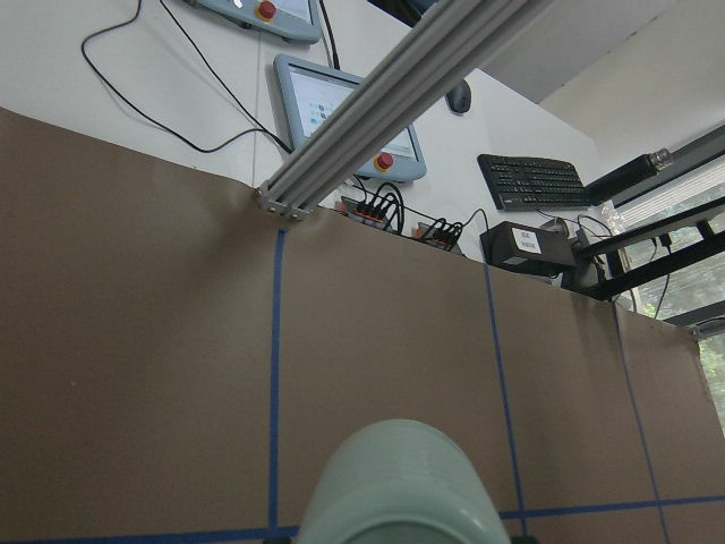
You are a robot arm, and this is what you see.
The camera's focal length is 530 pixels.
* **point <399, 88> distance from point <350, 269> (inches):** 11.3
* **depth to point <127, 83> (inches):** 28.3
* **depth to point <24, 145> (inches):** 20.5
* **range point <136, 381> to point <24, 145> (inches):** 10.2
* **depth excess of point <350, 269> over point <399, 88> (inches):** 8.9
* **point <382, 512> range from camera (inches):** 5.5
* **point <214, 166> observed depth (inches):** 29.9
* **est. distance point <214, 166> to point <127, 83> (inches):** 6.2
